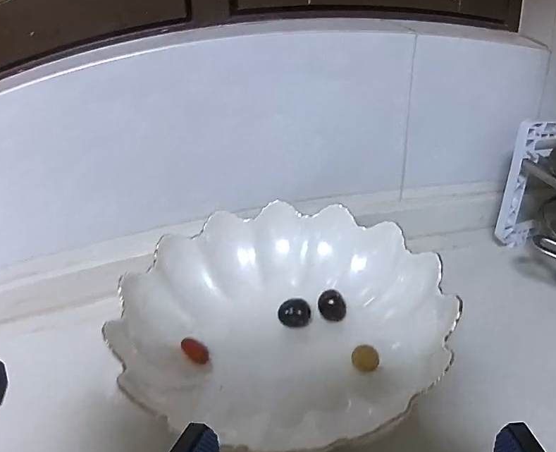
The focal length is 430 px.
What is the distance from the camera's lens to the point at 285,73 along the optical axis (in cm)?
40.5

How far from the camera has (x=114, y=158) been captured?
410 millimetres

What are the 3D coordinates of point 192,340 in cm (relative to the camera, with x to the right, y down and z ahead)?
(-7.6, 9.6, 36.4)

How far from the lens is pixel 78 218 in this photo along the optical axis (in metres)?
0.432

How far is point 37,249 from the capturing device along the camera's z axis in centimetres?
43.6

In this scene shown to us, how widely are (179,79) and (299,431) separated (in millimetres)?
320

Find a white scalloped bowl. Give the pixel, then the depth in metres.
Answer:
(280, 261), 0.446 metres

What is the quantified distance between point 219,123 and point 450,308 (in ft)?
0.895

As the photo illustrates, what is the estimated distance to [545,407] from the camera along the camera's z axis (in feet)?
0.951

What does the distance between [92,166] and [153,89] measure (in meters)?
0.097

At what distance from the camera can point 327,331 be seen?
383 millimetres

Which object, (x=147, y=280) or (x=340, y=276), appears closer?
(x=147, y=280)

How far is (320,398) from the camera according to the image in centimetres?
32.1

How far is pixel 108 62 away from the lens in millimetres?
363

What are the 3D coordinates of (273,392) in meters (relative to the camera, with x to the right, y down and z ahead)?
(-0.006, 0.132, 0.331)

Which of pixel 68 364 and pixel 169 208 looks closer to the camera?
pixel 68 364

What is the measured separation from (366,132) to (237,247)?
181 millimetres

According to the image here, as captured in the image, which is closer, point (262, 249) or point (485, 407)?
point (485, 407)
